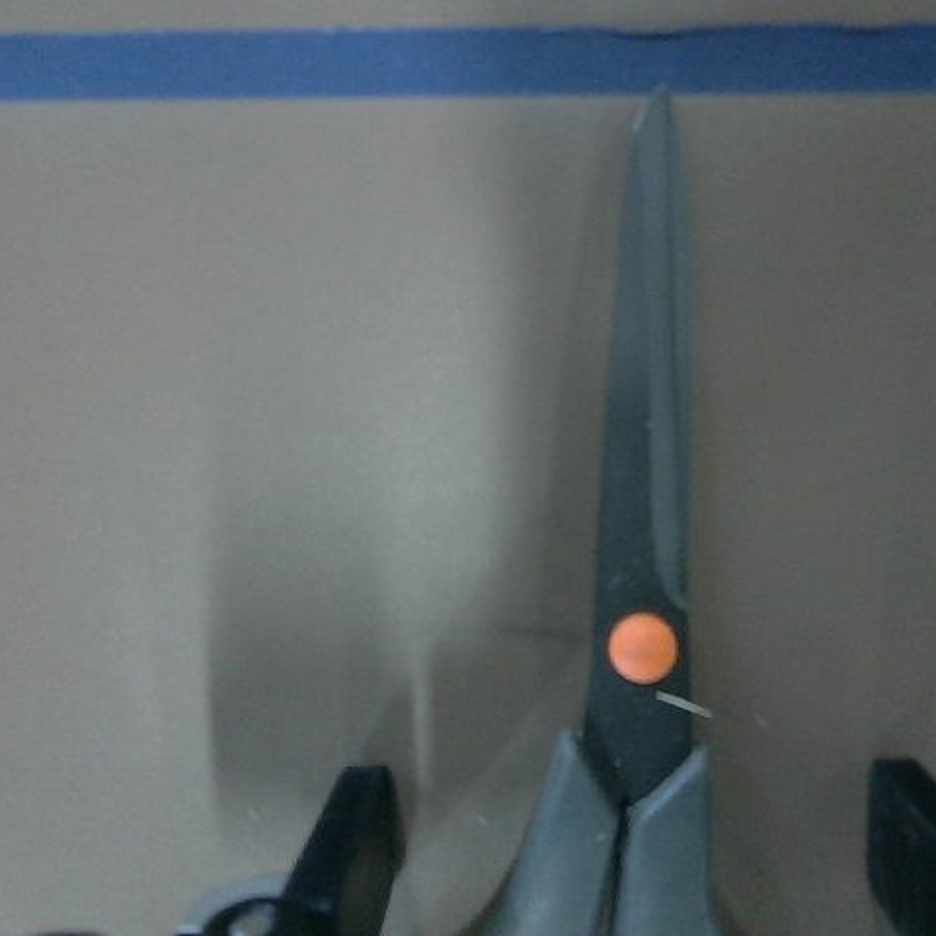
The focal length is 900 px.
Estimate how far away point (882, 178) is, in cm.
13.5
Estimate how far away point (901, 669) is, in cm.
14.2
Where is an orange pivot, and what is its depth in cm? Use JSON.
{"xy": [642, 648], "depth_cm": 13.5}
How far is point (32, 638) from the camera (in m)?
0.146
